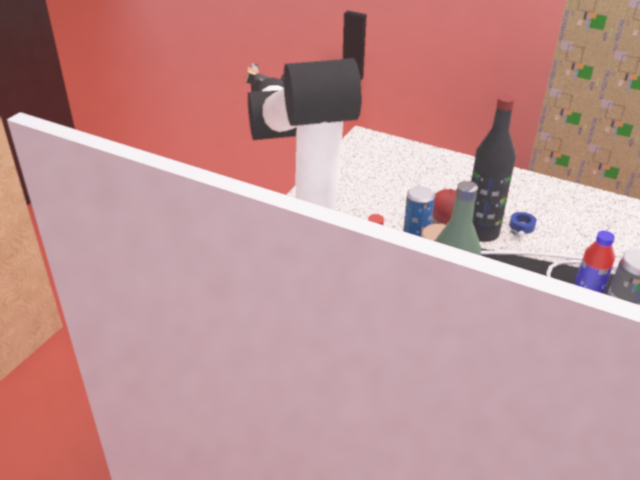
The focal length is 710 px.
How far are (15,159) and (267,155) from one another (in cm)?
98.2

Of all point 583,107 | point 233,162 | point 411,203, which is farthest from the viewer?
point 233,162

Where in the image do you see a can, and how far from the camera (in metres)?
(418, 210), 1.335 metres

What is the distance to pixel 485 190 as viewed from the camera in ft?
4.49

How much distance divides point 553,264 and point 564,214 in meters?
0.19

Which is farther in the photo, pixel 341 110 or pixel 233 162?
pixel 233 162

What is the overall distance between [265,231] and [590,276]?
75.5 centimetres

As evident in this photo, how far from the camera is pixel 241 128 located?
319.4 centimetres

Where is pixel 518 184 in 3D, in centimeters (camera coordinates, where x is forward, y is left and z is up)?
(161.0, -44.7, 12.5)

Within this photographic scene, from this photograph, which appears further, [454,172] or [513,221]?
[454,172]

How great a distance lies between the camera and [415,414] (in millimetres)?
785

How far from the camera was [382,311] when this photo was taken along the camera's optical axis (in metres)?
0.72

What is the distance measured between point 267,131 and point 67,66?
2831 millimetres

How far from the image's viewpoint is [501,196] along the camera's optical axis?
137.7 centimetres

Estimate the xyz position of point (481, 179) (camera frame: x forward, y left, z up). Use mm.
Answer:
(1361, -308, 115)

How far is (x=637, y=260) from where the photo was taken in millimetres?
1209

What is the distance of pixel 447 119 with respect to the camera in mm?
3279

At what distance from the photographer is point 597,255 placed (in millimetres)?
1241
